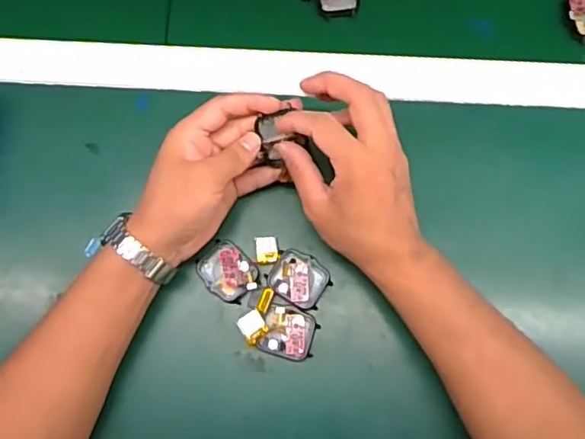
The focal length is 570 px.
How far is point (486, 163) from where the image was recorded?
1.563 feet

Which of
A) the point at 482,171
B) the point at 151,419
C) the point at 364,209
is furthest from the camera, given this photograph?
the point at 482,171

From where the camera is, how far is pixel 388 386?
43.3 cm

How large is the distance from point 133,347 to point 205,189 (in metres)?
0.137

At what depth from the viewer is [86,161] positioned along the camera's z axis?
49.6 cm

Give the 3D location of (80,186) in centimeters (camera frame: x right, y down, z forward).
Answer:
(-18.4, -2.9, 49.7)

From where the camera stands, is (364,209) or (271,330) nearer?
(364,209)

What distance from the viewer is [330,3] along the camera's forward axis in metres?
0.501

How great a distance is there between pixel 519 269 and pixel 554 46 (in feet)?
0.666

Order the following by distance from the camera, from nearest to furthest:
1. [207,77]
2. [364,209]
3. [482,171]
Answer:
[364,209]
[482,171]
[207,77]

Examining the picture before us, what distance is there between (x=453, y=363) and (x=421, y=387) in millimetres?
45

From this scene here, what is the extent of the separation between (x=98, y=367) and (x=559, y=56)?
0.456 m

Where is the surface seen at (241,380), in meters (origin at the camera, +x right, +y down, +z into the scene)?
(-0.040, 0.125, 0.443)

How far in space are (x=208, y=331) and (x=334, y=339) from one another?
98mm

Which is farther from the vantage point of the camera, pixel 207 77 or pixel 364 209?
pixel 207 77

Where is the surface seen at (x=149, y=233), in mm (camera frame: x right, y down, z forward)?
(-101, 10, 405)

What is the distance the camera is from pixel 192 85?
547mm

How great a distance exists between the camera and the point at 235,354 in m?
0.446

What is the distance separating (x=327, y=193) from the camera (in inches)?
15.95

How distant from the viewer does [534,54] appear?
50.7 centimetres

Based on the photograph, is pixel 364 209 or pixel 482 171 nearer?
pixel 364 209

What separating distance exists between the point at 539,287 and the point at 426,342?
118 millimetres

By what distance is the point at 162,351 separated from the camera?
0.439 meters
